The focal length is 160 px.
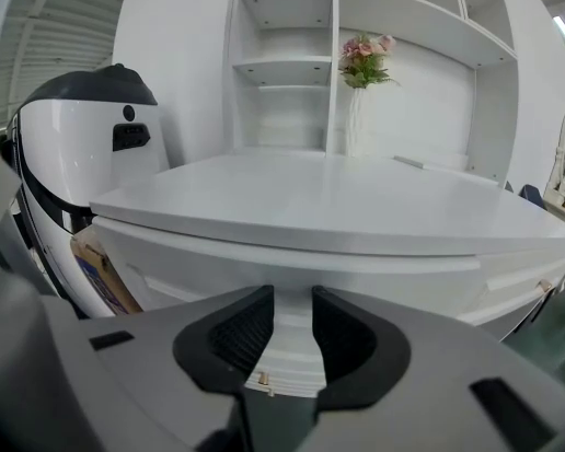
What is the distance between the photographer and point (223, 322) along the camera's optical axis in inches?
2.64

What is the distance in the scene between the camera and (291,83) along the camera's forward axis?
465mm

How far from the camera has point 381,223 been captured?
0.099 m

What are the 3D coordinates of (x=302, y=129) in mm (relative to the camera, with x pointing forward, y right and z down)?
(574, 76, -372)

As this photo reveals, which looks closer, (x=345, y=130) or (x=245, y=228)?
(x=245, y=228)

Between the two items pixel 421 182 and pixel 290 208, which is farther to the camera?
pixel 421 182

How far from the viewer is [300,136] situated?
1.927 feet

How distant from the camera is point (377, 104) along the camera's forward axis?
48.0 cm

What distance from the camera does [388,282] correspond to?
103 millimetres

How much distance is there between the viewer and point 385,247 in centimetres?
9.0

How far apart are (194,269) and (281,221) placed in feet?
0.264

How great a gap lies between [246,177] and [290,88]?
55.1cm

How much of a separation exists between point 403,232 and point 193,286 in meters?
0.162

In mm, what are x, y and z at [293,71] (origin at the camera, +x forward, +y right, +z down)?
(358, 27, -438)

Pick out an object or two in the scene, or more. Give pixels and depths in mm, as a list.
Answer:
- white drawer [292,350]: 146 mm

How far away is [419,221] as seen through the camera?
0.331ft

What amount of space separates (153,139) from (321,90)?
25.90 inches

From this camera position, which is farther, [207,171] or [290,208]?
[207,171]
